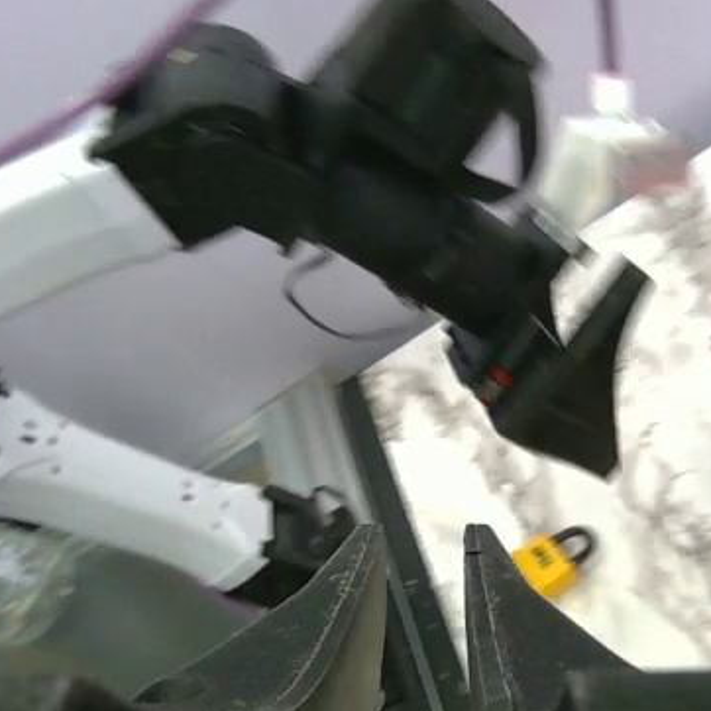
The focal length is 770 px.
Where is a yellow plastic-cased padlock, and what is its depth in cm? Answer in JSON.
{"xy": [552, 560], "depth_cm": 57.8}
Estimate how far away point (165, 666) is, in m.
0.74
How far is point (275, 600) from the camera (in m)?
0.56
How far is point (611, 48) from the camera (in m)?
0.67
